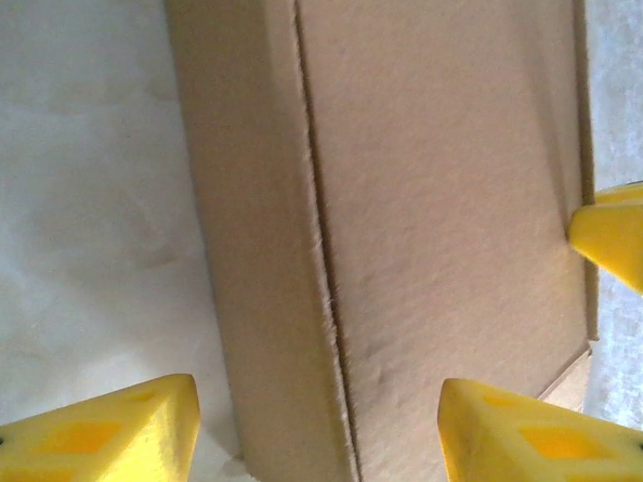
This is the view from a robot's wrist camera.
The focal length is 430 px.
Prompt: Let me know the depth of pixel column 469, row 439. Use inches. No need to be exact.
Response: around 3 inches

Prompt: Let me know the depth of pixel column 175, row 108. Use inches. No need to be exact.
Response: around 5 inches

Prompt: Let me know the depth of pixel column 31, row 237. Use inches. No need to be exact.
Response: around 4 inches

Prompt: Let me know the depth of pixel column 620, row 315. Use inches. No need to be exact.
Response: around 15 inches

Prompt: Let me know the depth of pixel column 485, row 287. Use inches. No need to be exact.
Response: around 5 inches

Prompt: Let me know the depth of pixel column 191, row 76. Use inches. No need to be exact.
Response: around 4 inches

